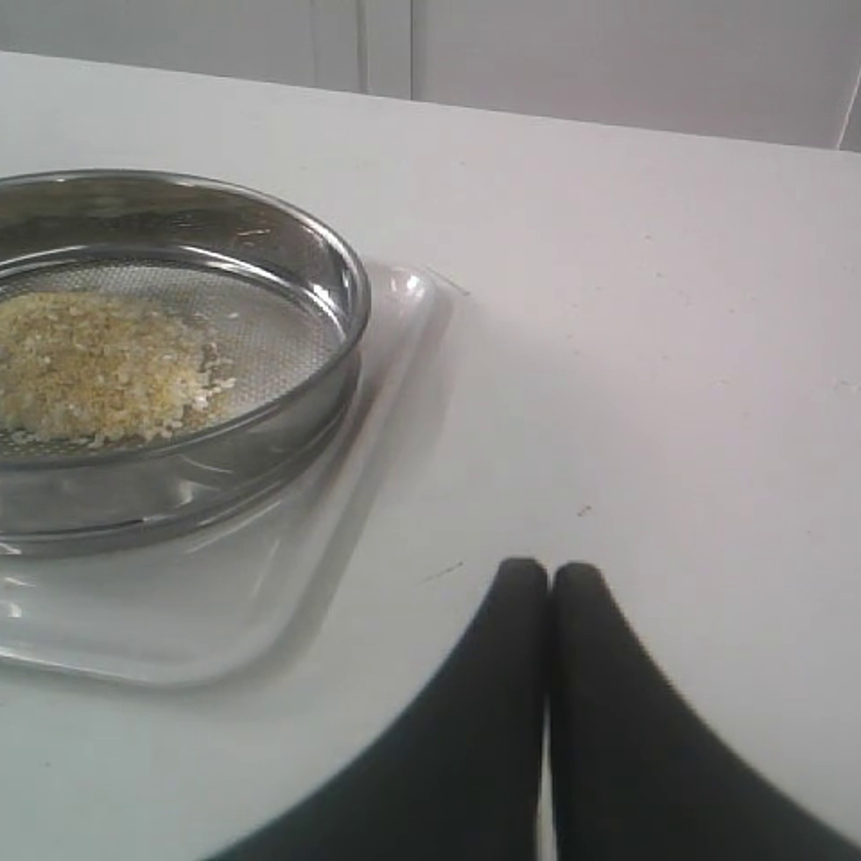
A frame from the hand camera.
Do you know how far the fingertips are from the tray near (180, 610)?

21.7 cm

Do you know how far the fingertips are from the sieve?

36.3 cm

